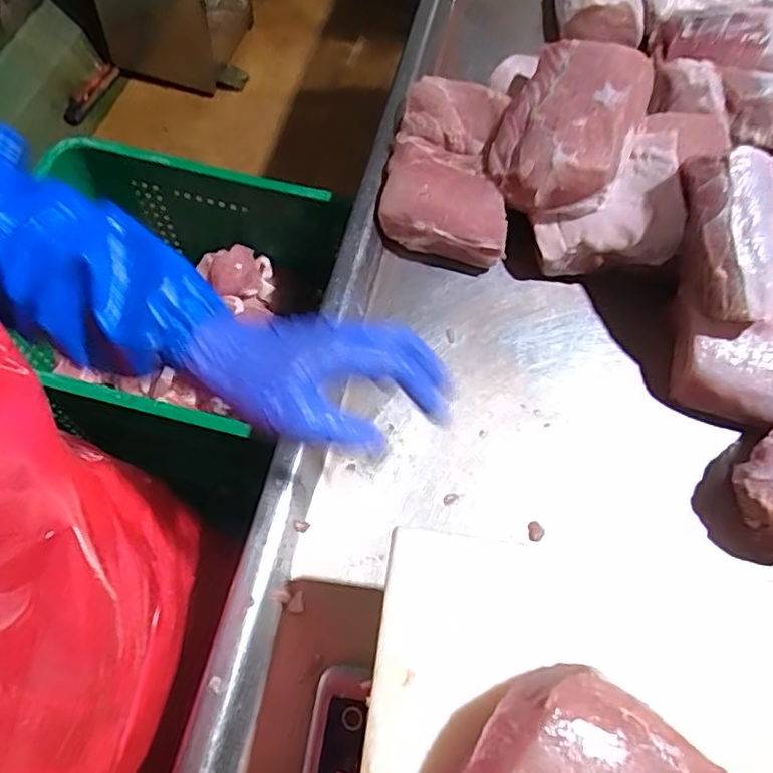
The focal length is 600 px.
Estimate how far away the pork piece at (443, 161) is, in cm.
67.8
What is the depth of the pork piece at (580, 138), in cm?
62.1
